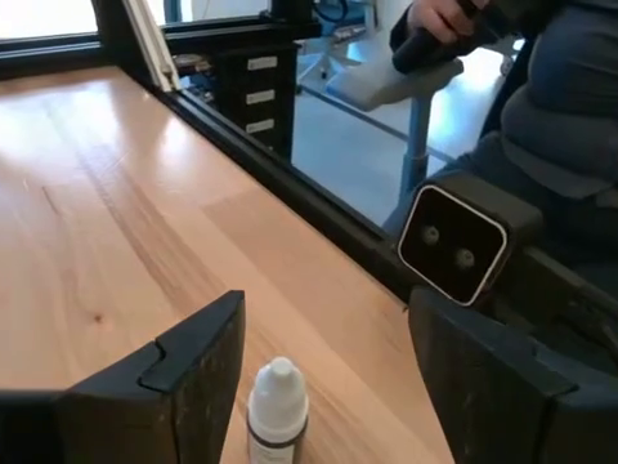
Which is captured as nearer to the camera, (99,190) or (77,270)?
(77,270)

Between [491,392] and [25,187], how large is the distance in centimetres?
29.1

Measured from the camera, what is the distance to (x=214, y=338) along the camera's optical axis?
0.248 feet

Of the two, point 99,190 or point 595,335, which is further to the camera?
point 99,190

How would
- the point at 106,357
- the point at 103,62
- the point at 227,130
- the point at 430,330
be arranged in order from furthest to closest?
the point at 103,62, the point at 227,130, the point at 106,357, the point at 430,330

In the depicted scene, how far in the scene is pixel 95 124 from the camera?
338mm

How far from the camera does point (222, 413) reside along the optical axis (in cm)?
8.0

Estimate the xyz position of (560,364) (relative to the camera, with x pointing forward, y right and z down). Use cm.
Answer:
(6.8, 4.0, 2.1)

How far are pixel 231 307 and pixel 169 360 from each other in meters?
0.027

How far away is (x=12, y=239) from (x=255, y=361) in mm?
158

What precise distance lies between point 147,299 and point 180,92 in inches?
10.50

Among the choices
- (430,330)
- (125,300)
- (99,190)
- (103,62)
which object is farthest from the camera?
(103,62)

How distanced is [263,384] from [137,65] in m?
0.419

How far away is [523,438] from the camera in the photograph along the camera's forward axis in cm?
6.5

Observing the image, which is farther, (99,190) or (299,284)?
(99,190)

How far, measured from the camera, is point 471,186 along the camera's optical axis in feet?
0.613

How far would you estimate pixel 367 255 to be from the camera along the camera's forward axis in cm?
23.8

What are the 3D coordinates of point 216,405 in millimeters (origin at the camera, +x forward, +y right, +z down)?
(77, -17, 33)

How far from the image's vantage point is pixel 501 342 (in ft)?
0.248

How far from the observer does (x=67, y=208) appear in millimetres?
250

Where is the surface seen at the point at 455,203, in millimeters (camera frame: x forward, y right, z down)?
(182, 62, -12)

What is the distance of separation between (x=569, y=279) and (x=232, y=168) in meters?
0.223

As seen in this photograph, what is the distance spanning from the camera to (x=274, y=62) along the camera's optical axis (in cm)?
59.3
